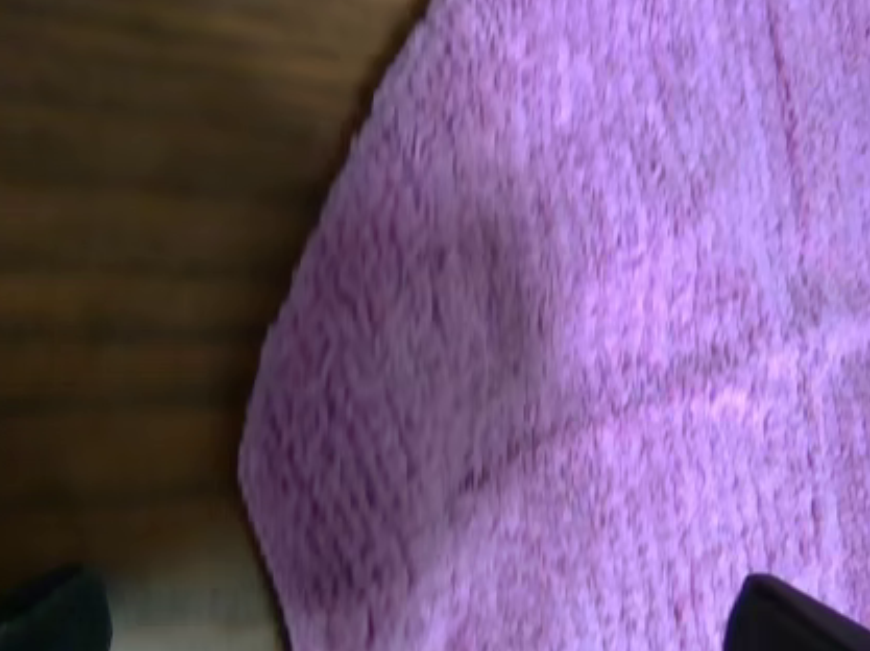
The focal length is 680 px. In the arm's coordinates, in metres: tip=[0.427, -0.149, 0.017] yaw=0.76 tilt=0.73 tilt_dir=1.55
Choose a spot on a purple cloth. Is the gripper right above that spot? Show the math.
Purple cloth: pixel (649, 372)
Where the gripper would land: (327, 562)
Gap right in the image: about 0.080 m
Gap up in the image: about 0.035 m
Image right, in the arm's axes = (cos(yaw), sin(yaw)) = (cos(0.76), sin(0.76)) = (0.725, 0.689)
Image up, in the arm's axes = (-sin(yaw), cos(yaw)) = (-0.689, 0.725)
Move = gap right * image right + gap up * image up = 0.080 * (0.725, 0.689) + 0.035 * (-0.689, 0.725) = (0.034, 0.080) m
Goal = tip + move = (0.427, -0.149) + (0.034, 0.080) = (0.461, -0.069) m
Distance to move = sqrt(0.034^2 + 0.080^2) = 0.087 m
Lined up (within 0.02 m)? 0.087 >= 0.02, so no
